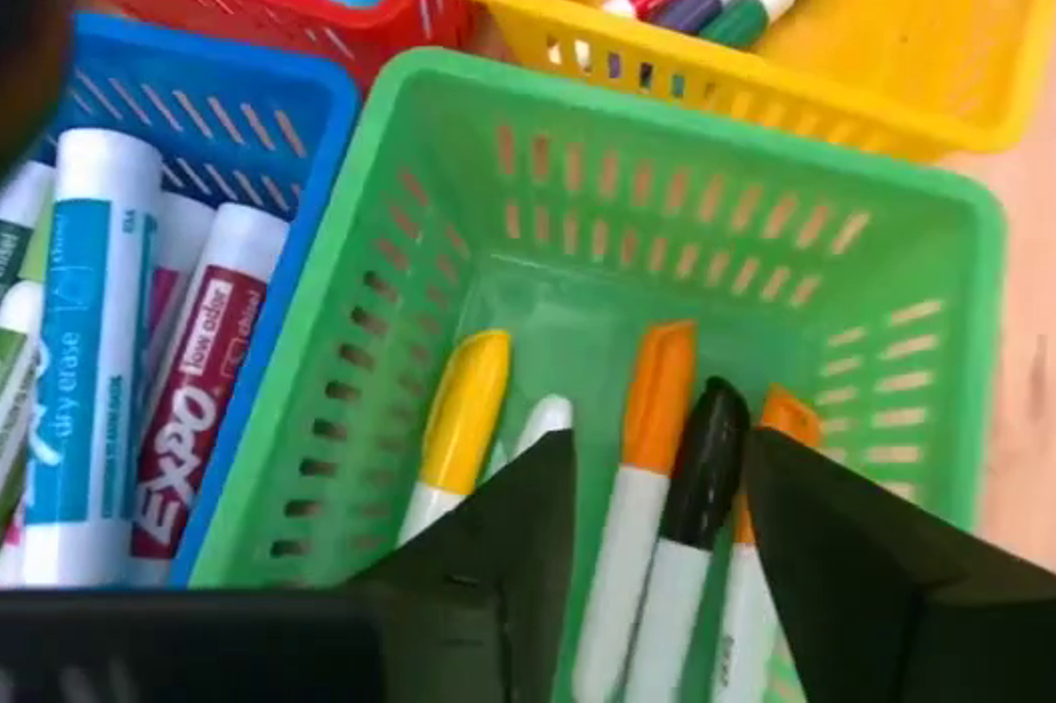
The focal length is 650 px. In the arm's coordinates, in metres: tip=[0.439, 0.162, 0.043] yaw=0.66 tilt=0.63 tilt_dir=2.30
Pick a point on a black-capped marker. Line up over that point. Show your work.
Black-capped marker: pixel (708, 463)
Going straight down, the gripper lands at: (662, 478)
Gap right in the picture ≈ 0.010 m
Gap up in the picture ≈ 0.003 m
Picture right, in the arm's axes = (cos(yaw), sin(yaw)) = (cos(0.66), sin(0.66)) = (0.790, 0.613)
Picture up, in the arm's axes = (-sin(yaw), cos(yaw)) = (-0.613, 0.790)
Move = gap right × picture right + gap up × picture up = 0.010 × (0.790, 0.613) + 0.003 × (-0.613, 0.790) = (0.006, 0.009) m
Target = tip + move = (0.439, 0.162) + (0.006, 0.009) = (0.445, 0.171) m
Length of the move = √(0.006² + 0.009²) = 0.011 m
Already lined up (within 0.02 m)? 0.011 < 0.02, so yes
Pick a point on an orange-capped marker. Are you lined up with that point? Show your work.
Orange-capped marker: pixel (748, 633)
Going straight down, the gripper lands at: (662, 478)
Gap right in the picture ≈ 0.018 m
Gap up in the picture ≈ -0.033 m
Picture right, in the arm's axes = (cos(yaw), sin(yaw)) = (cos(0.66), sin(0.66)) = (0.790, 0.613)
Picture up, in the arm's axes = (-sin(yaw), cos(yaw)) = (-0.613, 0.790)
Move = gap right × picture right + gap up × picture up = 0.018 × (0.790, 0.613) + (-0.033) × (-0.613, 0.790) = (0.034, -0.015) m
Target = tip + move = (0.439, 0.162) + (0.034, -0.015) = (0.473, 0.147) m
Length of the move = √(0.034² + (-0.015)²) = 0.037 m
Lined up (within 0.02 m)? 0.037 ≥ 0.02, so no
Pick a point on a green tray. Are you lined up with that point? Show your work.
Green tray: pixel (560, 211)
Going straight down, the gripper lands at: (662, 478)
Gap right in the picture ≈ -0.021 m
Gap up in the picture ≈ 0.057 m
Picture right, in the arm's axes = (cos(yaw), sin(yaw)) = (cos(0.66), sin(0.66)) = (0.790, 0.613)
Picture up, in the arm's axes = (-sin(yaw), cos(yaw)) = (-0.613, 0.790)
Move = gap right × picture right + gap up × picture up = -0.021 × (0.790, 0.613) + 0.057 × (-0.613, 0.790) = (-0.052, 0.032) m
Target = tip + move = (0.439, 0.162) + (-0.052, 0.032) = (0.387, 0.194) m
Length of the move = √((-0.052)² + 0.032²) = 0.061 m
Lined up (within 0.02 m)? 0.061 ≥ 0.02, so no
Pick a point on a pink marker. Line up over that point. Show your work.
Pink marker: pixel (249, 233)
Going straight down, the gripper lands at: (662, 478)
Gap right in the picture ≈ -0.094 m
Gap up in the picture ≈ 0.055 m
Picture right, in the arm's axes = (cos(yaw), sin(yaw)) = (cos(0.66), sin(0.66)) = (0.790, 0.613)
Picture up, in the arm's axes = (-sin(yaw), cos(yaw)) = (-0.613, 0.790)
Move = gap right × picture right + gap up × picture up = -0.094 × (0.790, 0.613) + 0.055 × (-0.613, 0.790) = (-0.108, -0.014) m
Target = tip + move = (0.439, 0.162) + (-0.108, -0.014) = (0.331, 0.148) m
Length of the move = √((-0.108)² + (-0.014)²) = 0.109 m
Already lined up (within 0.02 m)? 0.109 ≥ 0.02, so no
